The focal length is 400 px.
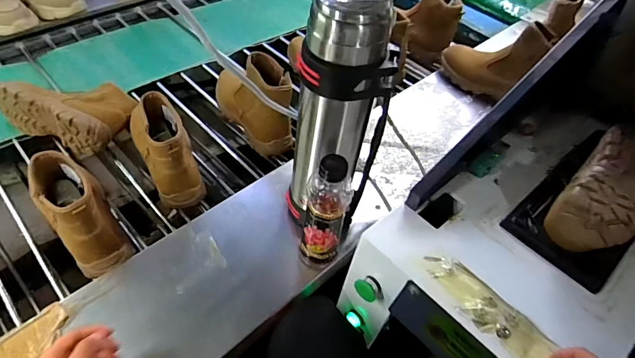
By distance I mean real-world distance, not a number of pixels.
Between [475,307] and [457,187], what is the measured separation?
20.8cm

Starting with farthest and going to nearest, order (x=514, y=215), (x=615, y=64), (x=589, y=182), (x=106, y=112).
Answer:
(x=106, y=112), (x=615, y=64), (x=514, y=215), (x=589, y=182)

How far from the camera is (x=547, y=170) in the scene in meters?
0.711

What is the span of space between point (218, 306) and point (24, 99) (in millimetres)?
605

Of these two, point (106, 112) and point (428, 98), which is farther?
point (428, 98)

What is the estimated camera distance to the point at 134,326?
59.3 cm

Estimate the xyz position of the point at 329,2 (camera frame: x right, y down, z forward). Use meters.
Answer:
(0.013, -0.203, 0.478)

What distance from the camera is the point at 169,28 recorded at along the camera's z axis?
1.190 m

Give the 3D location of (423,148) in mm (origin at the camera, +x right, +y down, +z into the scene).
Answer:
(245, -68, 951)

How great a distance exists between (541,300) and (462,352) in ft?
0.462

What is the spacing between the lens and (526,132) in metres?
0.778

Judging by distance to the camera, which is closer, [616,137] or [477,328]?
[477,328]

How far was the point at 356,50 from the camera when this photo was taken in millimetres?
510

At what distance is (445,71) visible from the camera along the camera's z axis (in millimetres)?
1146

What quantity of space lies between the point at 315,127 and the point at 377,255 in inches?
8.22

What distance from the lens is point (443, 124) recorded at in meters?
1.037

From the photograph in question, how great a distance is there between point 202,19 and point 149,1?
0.175 metres

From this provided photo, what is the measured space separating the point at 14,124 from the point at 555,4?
1425 millimetres

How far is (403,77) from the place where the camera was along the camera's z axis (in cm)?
116.0

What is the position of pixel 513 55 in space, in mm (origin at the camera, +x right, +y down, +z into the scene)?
(484, -302, 1040)

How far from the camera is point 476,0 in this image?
1.683 meters

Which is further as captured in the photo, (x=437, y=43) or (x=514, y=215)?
(x=437, y=43)

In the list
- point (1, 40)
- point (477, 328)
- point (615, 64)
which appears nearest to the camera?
point (477, 328)
